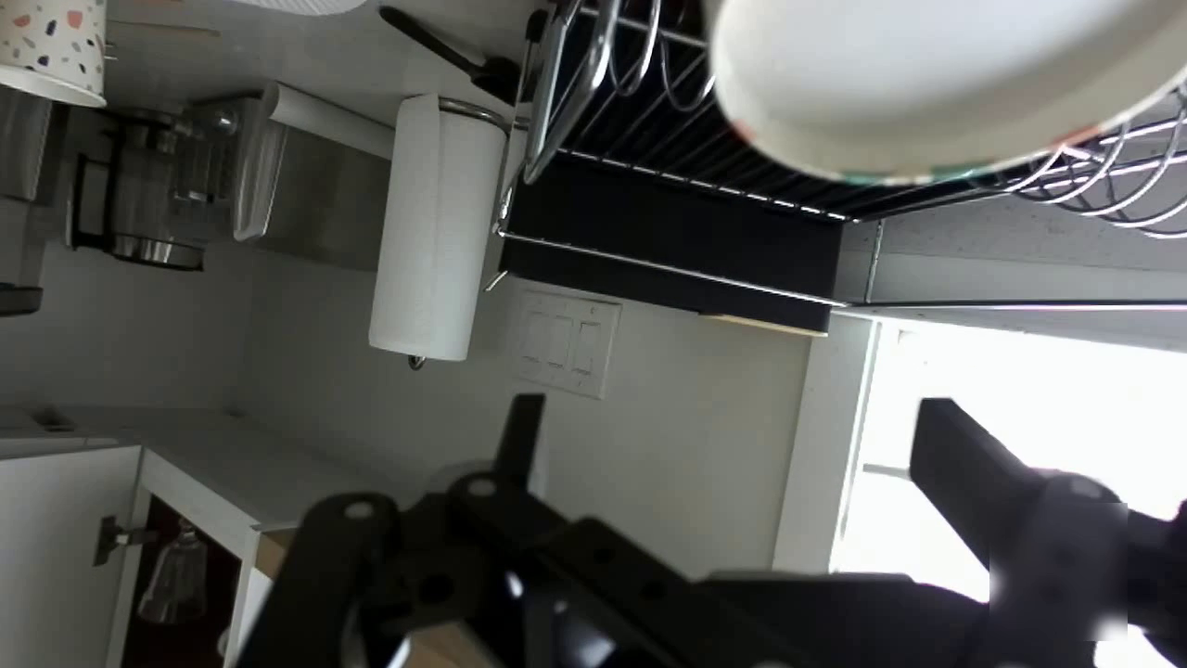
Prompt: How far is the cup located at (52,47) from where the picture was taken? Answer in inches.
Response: 20.7 in

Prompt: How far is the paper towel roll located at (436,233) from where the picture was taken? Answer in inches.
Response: 30.0 in

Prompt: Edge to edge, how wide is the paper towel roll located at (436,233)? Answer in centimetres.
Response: 11.7 cm

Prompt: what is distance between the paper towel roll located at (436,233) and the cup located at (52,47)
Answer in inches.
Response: 13.9 in

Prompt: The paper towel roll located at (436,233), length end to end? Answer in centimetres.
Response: 29.0 cm

